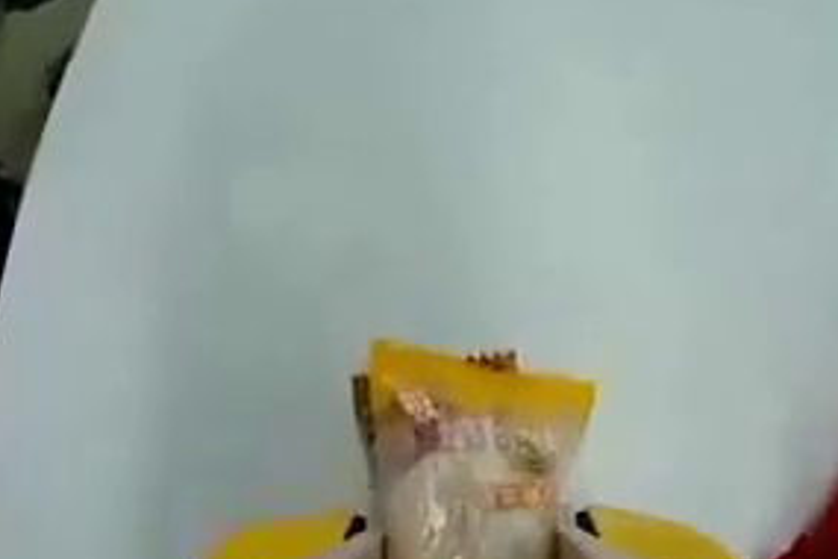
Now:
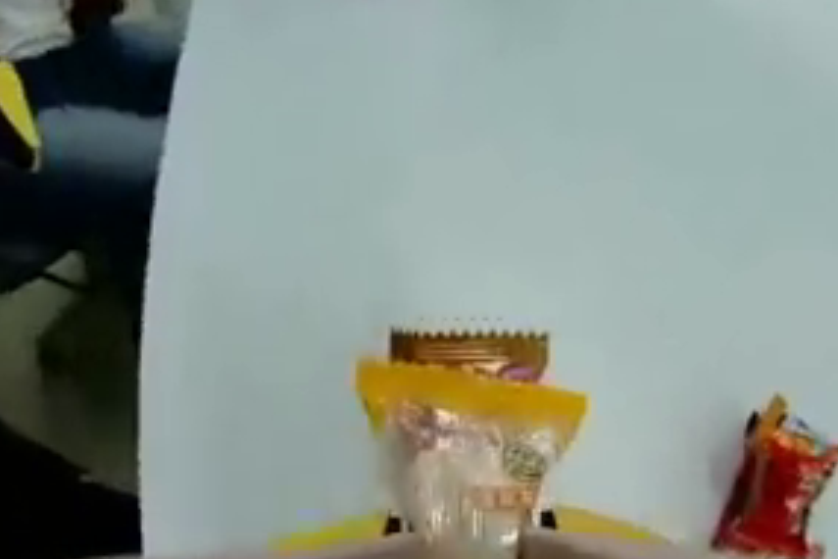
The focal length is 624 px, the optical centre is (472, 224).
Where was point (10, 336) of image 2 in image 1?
[23, 62]
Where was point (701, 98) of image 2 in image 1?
out of view
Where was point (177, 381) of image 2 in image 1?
[119, 67]
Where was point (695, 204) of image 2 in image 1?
out of view
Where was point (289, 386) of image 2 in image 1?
[266, 95]
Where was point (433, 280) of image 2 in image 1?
out of view
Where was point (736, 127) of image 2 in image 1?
out of view
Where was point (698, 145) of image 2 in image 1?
out of view
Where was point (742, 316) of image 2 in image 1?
out of view
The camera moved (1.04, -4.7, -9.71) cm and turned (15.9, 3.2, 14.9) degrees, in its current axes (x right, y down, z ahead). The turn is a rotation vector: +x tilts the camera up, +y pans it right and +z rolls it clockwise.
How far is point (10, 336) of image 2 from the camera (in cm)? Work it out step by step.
Match in image 1: (23, 62)
Lens distortion: too large to triangulate
Depth ~ 116.6 cm
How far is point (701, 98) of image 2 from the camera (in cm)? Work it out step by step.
Match in image 1: out of view, so can't triangulate
Depth ~ 38.5 cm
